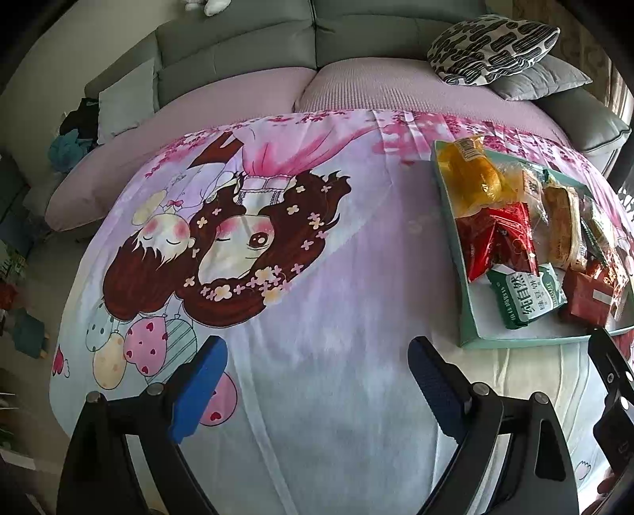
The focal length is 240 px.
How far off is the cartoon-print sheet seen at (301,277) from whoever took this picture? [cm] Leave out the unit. 19.9
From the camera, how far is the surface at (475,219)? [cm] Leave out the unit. 15.6
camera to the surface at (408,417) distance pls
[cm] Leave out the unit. 13.2
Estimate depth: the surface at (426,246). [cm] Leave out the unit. 19.5
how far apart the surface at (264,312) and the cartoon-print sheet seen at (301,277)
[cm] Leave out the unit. 4.1
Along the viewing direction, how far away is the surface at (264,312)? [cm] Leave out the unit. 18.7
